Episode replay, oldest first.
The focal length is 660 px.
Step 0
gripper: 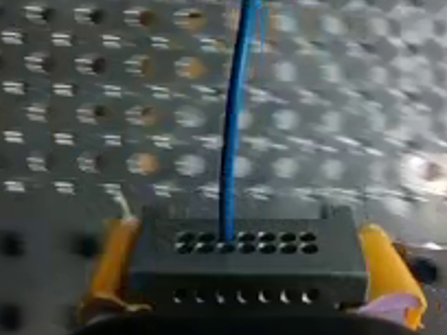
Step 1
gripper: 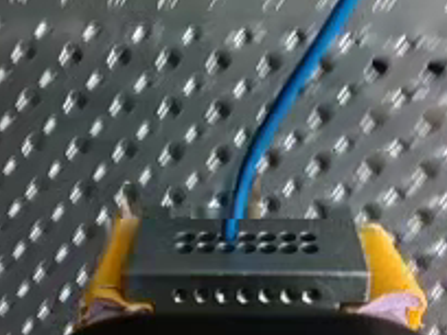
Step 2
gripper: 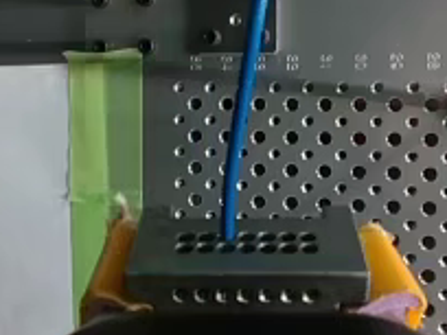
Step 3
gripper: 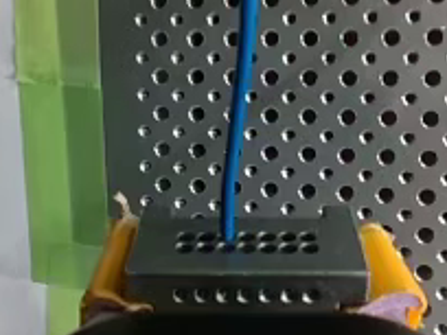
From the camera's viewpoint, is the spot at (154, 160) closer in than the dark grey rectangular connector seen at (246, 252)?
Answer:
No.
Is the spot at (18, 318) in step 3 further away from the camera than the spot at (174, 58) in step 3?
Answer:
Yes.
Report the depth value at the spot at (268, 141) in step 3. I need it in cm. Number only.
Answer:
35
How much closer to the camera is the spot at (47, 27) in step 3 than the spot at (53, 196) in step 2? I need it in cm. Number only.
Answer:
7
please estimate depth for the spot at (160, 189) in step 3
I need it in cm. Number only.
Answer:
37
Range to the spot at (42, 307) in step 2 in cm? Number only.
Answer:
45
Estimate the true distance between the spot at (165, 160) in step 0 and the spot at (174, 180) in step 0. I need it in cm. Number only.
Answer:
1
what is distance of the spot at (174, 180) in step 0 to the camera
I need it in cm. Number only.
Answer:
27
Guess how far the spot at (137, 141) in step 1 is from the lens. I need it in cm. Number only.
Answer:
27
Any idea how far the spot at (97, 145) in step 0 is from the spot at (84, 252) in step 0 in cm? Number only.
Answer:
4
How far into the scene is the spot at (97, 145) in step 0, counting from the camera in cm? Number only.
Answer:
27
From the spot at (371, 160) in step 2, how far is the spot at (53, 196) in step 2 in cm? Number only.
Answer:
21
